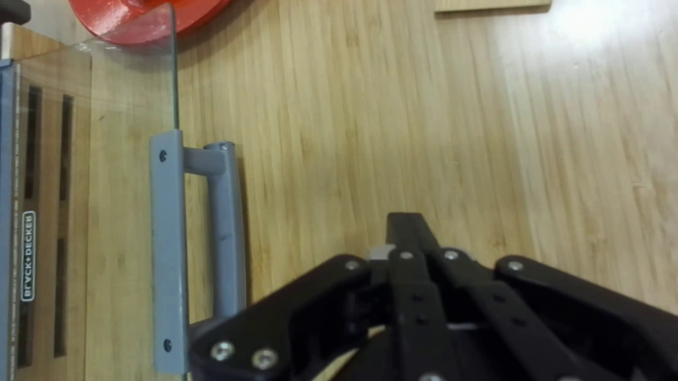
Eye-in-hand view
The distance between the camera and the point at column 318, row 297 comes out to 0.103 metres.
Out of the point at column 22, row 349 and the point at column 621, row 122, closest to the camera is the point at column 621, row 122.
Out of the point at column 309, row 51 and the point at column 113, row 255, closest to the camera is the point at column 309, row 51.
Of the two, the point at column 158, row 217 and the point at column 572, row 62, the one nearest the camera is the point at column 572, row 62.
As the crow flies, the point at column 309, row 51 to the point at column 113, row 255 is 0.231 metres.
